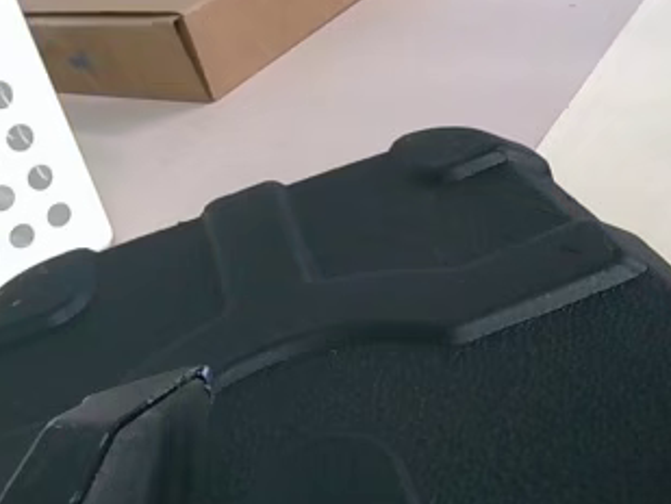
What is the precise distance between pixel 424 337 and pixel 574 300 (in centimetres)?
2.4

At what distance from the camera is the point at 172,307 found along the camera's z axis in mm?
159

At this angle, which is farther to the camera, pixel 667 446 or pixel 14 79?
pixel 14 79

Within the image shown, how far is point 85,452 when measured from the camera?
75 millimetres

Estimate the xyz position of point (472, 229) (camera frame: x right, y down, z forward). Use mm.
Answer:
(25, -4, 159)

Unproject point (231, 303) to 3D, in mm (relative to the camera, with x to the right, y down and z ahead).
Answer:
(-18, 9, 153)

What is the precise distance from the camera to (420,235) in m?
0.162

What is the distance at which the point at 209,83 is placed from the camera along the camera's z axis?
426mm

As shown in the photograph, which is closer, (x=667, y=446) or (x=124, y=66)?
(x=667, y=446)

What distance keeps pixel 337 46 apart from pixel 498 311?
33.8cm

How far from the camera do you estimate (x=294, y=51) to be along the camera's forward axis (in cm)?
46.4

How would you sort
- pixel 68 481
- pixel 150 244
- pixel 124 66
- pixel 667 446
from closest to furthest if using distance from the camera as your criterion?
pixel 68 481 → pixel 667 446 → pixel 150 244 → pixel 124 66

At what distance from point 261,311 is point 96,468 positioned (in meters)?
0.076

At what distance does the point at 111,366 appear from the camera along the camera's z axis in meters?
0.149

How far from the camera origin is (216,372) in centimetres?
13.4

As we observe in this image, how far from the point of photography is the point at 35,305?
0.170m

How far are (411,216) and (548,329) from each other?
0.160 feet

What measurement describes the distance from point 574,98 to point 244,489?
264 mm

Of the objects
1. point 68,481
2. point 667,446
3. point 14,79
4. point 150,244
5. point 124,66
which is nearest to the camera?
point 68,481

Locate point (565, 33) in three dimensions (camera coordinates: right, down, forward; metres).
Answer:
(0.105, -0.099, 0.395)

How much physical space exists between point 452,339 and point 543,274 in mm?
20

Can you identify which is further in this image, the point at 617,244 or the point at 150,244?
the point at 150,244

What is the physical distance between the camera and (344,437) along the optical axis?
0.364ft
